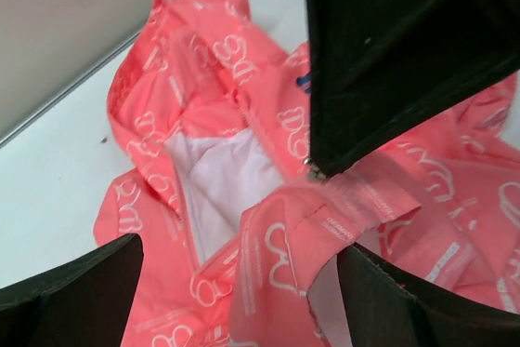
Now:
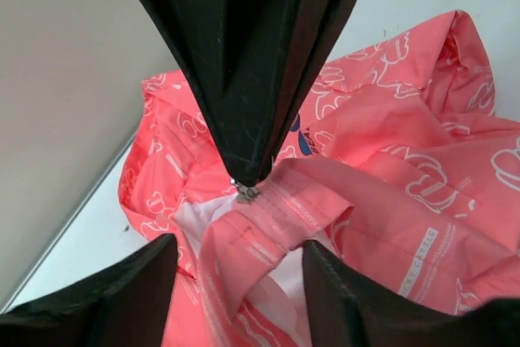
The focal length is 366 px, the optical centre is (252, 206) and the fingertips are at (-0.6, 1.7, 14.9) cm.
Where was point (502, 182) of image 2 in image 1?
[503, 212]
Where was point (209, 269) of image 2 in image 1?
[259, 234]
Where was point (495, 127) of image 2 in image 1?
[508, 156]
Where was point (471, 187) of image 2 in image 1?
[475, 208]
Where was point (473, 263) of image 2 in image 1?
[466, 277]
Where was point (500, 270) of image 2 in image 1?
[476, 284]
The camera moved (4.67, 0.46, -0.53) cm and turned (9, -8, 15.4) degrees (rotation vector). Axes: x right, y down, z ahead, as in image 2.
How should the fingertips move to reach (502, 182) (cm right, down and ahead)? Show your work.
Match in image 1: (503, 212)
Lens distortion: small
Without the rotation = (503, 212) rotated by (-9, 8, -15.4) degrees = (586, 191)
Shift in x = 586 - 502 = 84 px
Pixels from centre = 586 - 252 = 334 px
Depth = (focal length * move right - pixels from centre * move ahead) / shift = (366 * 4.67 - 334 * (-0.53)) / 84 = (1709.22 - (-177.02)) / 84 = 1886.24 / 84 = 22.5 cm
Right of the camera: about 15.6 cm
Down from the camera: about -1.5 cm
From the fingertips = (right, down, depth) - fingertips = (15.6, -1.5, 22.5) - (-0.6, 1.7, 14.9) = (16.2, -3.2, 7.6) cm
If I closed now, would that point be between the fingertips? no
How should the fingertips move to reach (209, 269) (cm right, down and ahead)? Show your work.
Match in image 1: (259, 234)
Lens distortion: small
Without the rotation = (259, 234) rotated by (-9, 8, -15.4) degrees = (326, 283)
Shift in x = 326 - 209 = 117 px
Pixels from centre = 326 - 252 = 74 px
Depth = (focal length * move right - pixels from centre * move ahead) / shift = (366 * 4.67 - 74 * (-0.53)) / 117 = (1709.22 - (-39.22)) / 117 = 1748.44 / 117 = 14.9 cm
Right of the camera = (x - centre x) * depth / focal length = (209 - 252) * 14.9 / 366 = -1.8 cm
Down from the camera = (y - centre y) * depth / focal length = (269 - 206) * 14.9 / 366 = 2.6 cm
From the fingertips = (right, down, depth) - fingertips = (-1.8, 2.6, 14.9) - (-0.6, 1.7, 14.9) = (-1.2, 0.9, 0.0) cm
If I closed now, would that point be between the fingertips? yes
